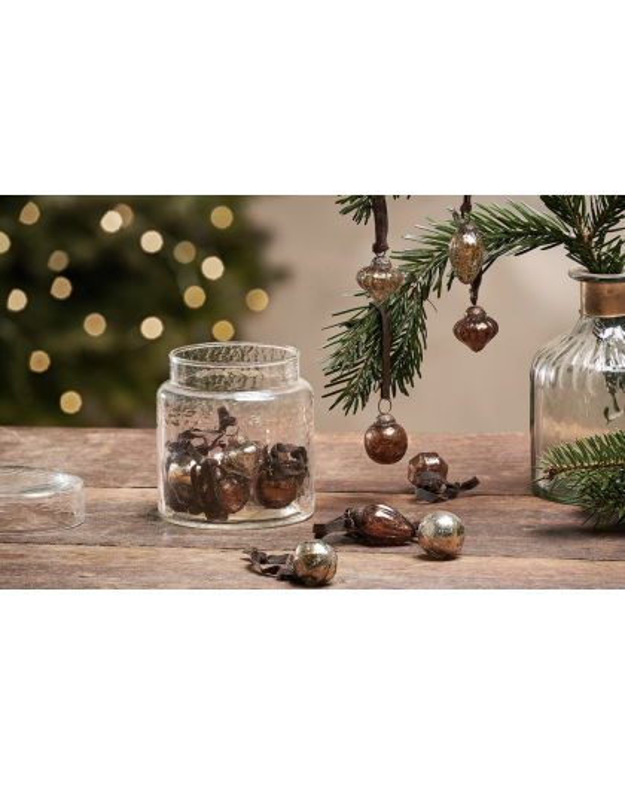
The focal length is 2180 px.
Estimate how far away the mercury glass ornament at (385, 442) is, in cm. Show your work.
Opposite edges: (385, 413), (385, 465)
Physical size ≈ 3.5 cm
Size in the image = 465 - 413 = 52 px
Depth = focal length × physical size / size in the image = 2180 × 3.5 / 52 = 146.7 cm
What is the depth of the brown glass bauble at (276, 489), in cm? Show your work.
Opposite edges: (254, 489), (298, 489)
Physical size ≈ 2.9 cm
Size in the image = 298 - 254 = 44 px
Depth = focal length × physical size / size in the image = 2180 × 2.9 / 44 = 143.7 cm
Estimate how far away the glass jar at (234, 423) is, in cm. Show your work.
Opposite edges: (232, 341), (232, 528)
Physical size ≈ 12.4 cm
Size in the image = 528 - 341 = 187 px
Depth = focal length × physical size / size in the image = 2180 × 12.4 / 187 = 144.6 cm
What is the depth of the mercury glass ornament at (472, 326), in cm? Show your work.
Opposite edges: (485, 311), (457, 340)
Physical size ≈ 2.7 cm
Size in the image = √((485 - 457)² + (340 - 311)²) = 40 px
Depth = focal length × physical size / size in the image = 2180 × 2.7 / 40 = 147.2 cm
